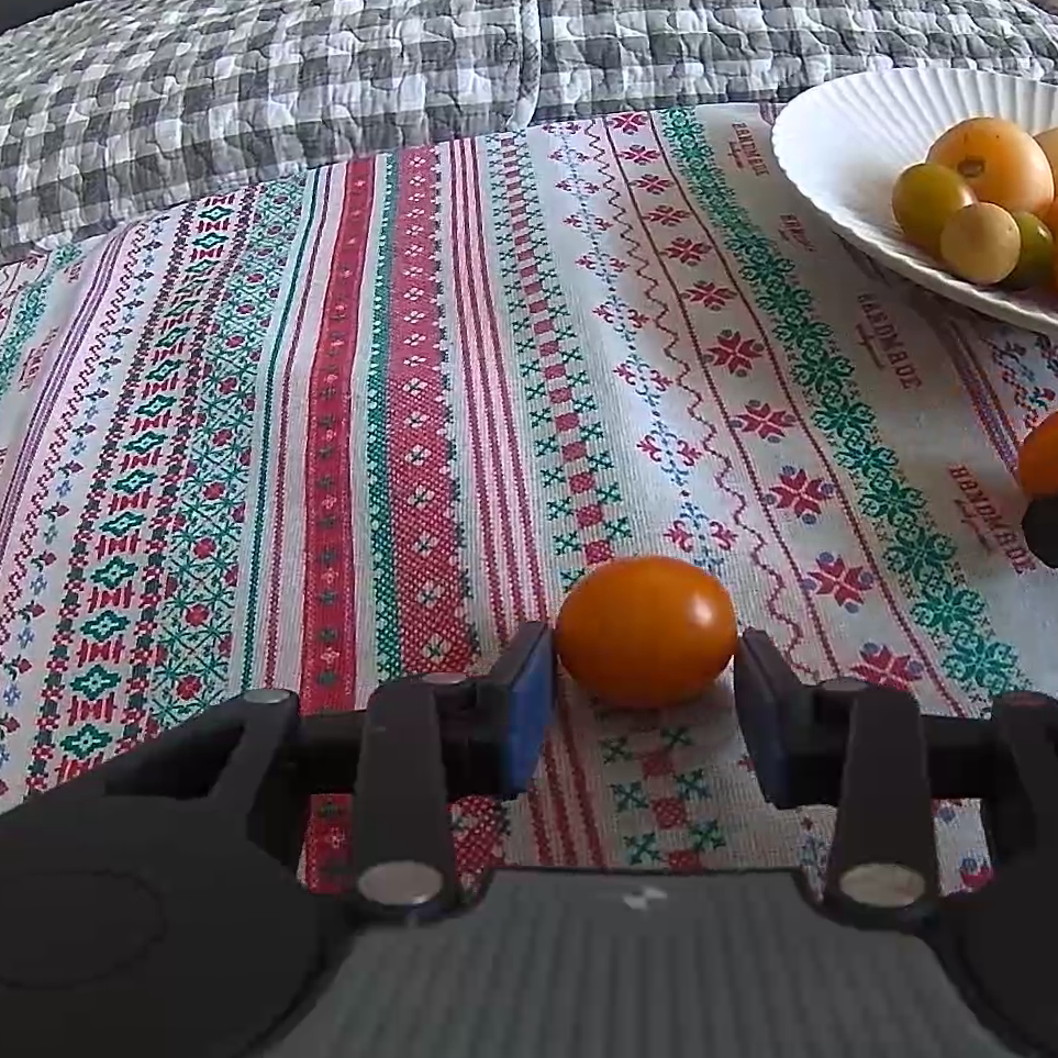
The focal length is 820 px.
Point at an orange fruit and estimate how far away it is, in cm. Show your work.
Location: (647, 632)
Opposite edges: (646, 555), (646, 710)
Size in pixels = 710 - 555 = 155 px
Physical size ≈ 2.9 cm
Depth = focal length · physical size / size in pixels = 820 · 2.9 / 155 = 15.3 cm
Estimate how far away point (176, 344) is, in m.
0.262
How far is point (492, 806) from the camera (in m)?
0.150
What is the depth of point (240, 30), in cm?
35.0
